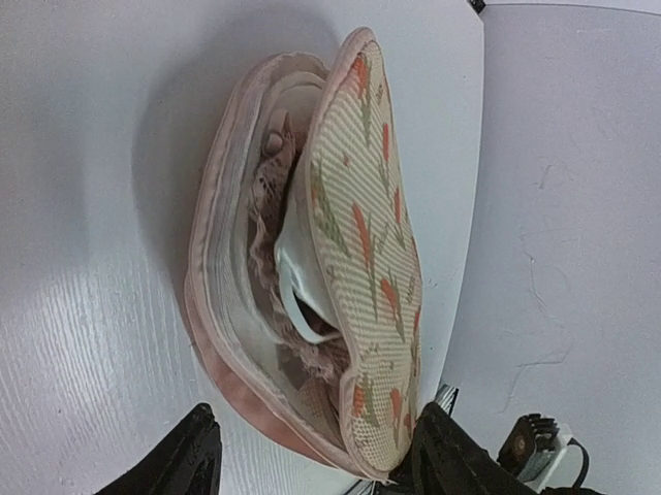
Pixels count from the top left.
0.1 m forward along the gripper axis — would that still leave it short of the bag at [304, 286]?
No

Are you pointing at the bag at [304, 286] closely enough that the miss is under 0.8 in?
Yes

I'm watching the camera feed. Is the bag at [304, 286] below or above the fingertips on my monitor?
Above

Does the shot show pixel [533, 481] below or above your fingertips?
Below

